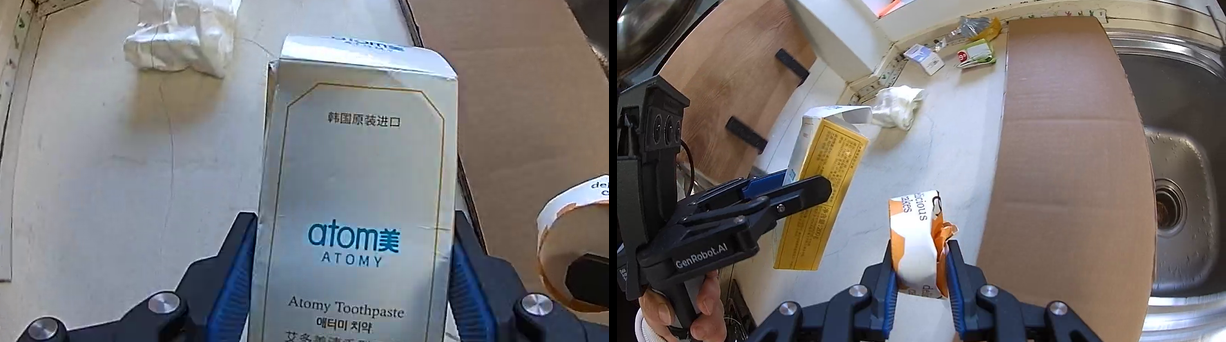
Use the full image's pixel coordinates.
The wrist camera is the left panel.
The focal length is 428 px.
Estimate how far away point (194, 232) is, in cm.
25.0
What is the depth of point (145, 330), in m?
0.067
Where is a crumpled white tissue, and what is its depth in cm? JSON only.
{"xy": [184, 25], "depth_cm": 27.0}
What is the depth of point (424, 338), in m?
0.096
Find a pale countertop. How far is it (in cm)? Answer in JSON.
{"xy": [84, 146], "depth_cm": 27.0}
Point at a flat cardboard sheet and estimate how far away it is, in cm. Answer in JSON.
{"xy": [492, 36], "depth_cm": 32.8}
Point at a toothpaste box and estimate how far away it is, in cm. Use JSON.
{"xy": [354, 257], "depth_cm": 10.3}
